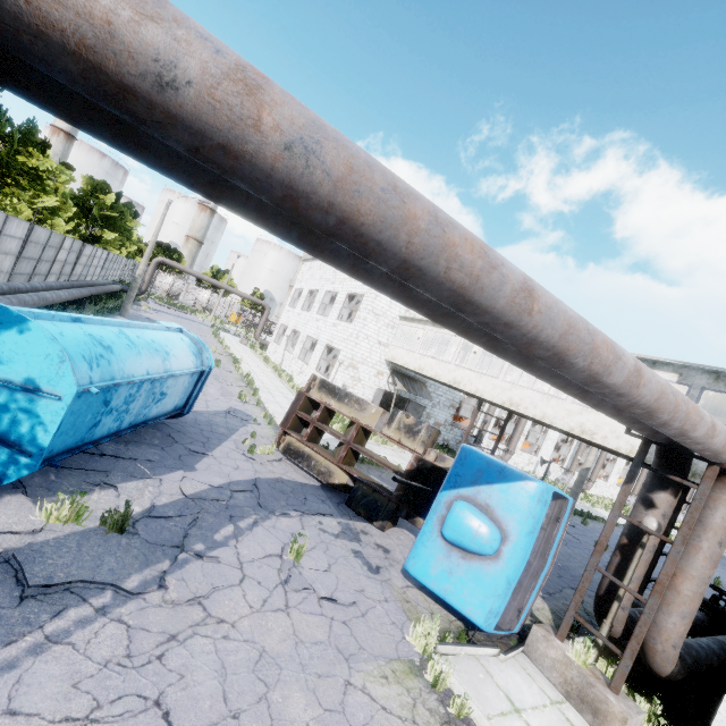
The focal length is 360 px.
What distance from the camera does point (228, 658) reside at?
455cm

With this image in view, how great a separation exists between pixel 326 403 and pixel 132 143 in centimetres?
974

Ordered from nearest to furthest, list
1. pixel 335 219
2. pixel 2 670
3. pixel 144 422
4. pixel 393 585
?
pixel 335 219 → pixel 2 670 → pixel 393 585 → pixel 144 422

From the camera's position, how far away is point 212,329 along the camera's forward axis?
42.5 meters

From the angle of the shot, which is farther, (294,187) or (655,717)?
(655,717)

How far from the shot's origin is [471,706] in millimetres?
5230

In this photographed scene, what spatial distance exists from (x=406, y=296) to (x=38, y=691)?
5.18 m

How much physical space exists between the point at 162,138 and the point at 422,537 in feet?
24.2

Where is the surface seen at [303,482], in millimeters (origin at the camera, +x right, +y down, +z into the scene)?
(-1762, 3542, 10742)

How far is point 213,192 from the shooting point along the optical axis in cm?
272

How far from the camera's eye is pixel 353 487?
10469 mm

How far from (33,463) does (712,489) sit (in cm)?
1133

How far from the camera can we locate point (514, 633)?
767 centimetres

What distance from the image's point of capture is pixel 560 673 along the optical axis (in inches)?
258

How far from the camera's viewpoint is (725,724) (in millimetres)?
5367

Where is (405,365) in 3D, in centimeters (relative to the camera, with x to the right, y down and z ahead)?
(256, 17, 2188)

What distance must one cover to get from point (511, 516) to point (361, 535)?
155 inches

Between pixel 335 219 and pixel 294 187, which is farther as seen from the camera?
pixel 335 219

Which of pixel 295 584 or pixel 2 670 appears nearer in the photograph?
pixel 2 670

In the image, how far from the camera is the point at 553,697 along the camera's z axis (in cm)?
629

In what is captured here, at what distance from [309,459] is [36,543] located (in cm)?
705

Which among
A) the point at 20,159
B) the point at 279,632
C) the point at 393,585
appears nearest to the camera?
the point at 279,632

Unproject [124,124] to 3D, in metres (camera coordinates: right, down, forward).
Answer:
(-1.54, -1.54, 2.34)
